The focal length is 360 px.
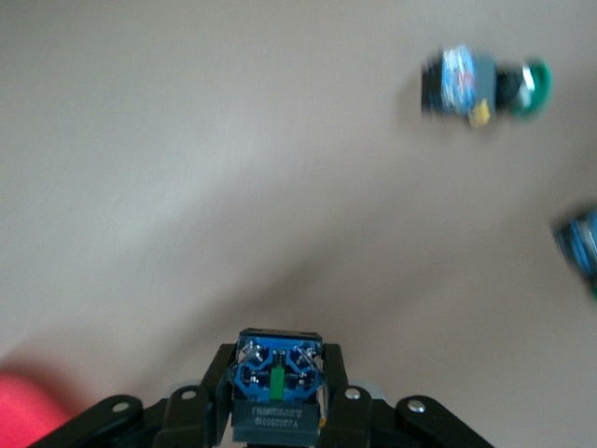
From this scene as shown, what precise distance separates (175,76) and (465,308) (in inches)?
10.44

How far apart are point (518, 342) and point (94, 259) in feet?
1.06

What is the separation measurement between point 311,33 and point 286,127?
0.212 feet

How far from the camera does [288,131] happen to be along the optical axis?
0.794ft

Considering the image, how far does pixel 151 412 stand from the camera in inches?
4.50

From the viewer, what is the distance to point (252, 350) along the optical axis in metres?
0.15

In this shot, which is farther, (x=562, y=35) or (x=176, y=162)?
(x=562, y=35)

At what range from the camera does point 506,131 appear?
0.27m

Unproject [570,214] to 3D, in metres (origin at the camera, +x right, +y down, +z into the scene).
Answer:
(0.218, -0.011, 0.290)

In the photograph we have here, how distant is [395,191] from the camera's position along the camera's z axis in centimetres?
26.0

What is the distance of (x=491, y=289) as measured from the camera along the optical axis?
0.928ft

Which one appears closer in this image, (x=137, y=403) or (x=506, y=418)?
(x=137, y=403)

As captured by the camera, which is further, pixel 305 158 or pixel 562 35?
pixel 562 35

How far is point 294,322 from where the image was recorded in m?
0.26

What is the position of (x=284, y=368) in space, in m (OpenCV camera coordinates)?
(-0.007, 0.058, 0.148)

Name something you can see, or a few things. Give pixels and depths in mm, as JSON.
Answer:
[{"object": "button", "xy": [278, 385], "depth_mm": 144}]

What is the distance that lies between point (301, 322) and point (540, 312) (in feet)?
0.65

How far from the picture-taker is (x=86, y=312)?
22.7 centimetres
